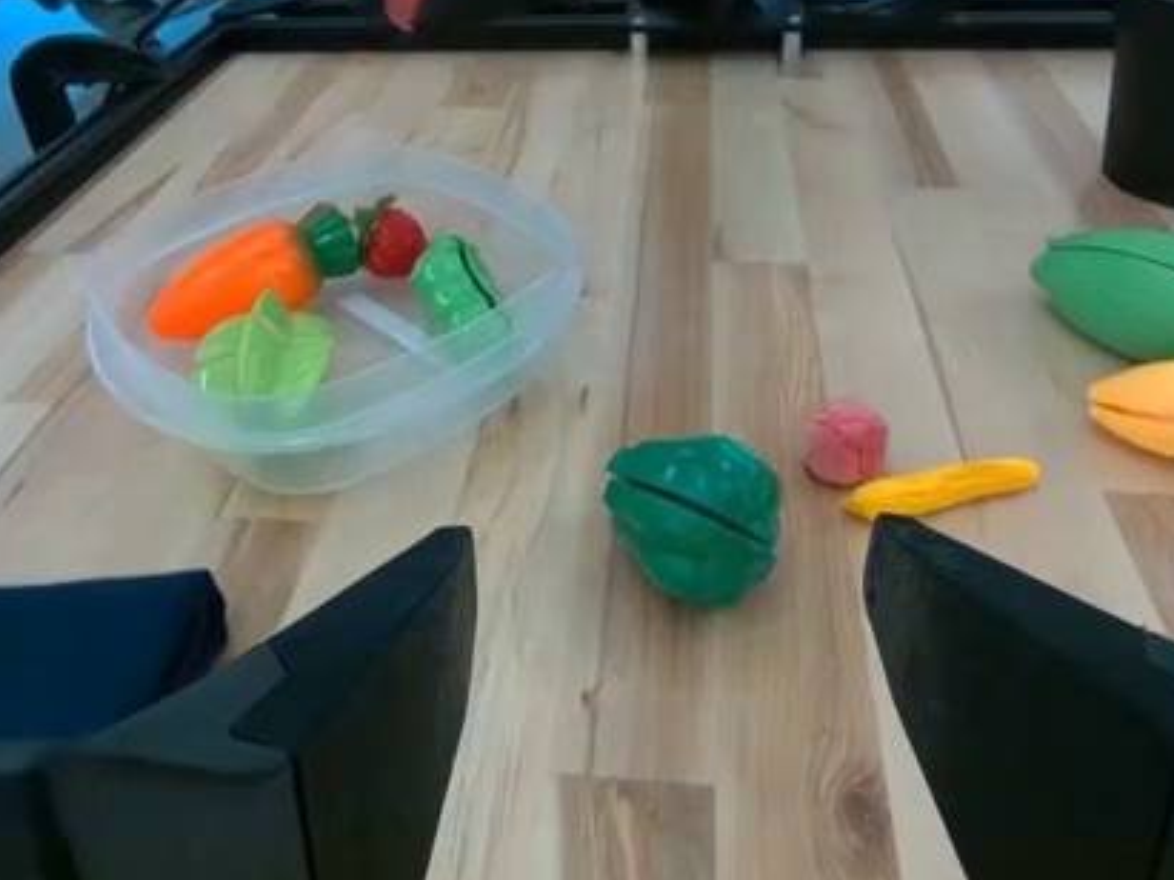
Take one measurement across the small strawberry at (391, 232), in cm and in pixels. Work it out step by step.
Real size ≈ 3.6 cm
Endpoints: (387, 198), (398, 274)
Size in the image = √((398 - 387)² + (274 - 198)²) = 77 px
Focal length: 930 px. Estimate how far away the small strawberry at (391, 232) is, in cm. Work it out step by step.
Distance from the camera = focal length × real size / size in the image = 930 × 3.6 / 77 = 43.5 cm
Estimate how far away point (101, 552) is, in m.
0.304
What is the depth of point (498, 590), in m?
0.286
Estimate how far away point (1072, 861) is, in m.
0.069
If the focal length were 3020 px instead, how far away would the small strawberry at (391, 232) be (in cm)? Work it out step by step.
Distance from the camera = focal length × real size / size in the image = 3020 × 3.6 / 77 = 141.2 cm
